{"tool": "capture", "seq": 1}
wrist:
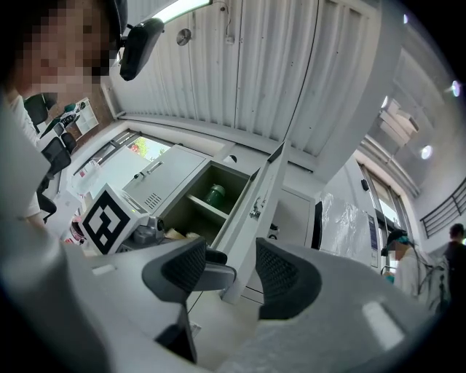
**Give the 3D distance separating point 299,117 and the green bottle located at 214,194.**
about 1261 millimetres

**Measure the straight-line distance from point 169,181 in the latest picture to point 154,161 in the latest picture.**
about 223 millimetres

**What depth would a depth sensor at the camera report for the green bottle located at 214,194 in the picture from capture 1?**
about 569 millimetres

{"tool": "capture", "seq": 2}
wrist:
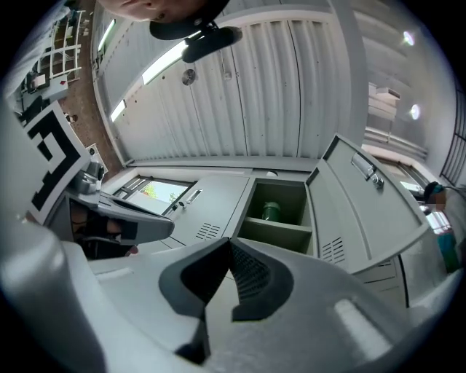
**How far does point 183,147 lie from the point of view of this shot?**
about 2025 millimetres

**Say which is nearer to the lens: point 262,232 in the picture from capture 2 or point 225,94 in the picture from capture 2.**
point 262,232 in the picture from capture 2

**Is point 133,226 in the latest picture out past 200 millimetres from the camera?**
no

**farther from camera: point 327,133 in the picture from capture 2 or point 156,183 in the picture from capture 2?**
point 156,183 in the picture from capture 2

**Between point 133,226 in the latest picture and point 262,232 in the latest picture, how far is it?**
about 446 millimetres

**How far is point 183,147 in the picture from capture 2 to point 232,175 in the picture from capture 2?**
about 1818 millimetres

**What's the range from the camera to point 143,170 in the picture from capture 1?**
about 535 millimetres

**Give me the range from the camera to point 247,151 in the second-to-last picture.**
about 1393 millimetres

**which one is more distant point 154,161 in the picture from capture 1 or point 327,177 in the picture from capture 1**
point 327,177 in the picture from capture 1

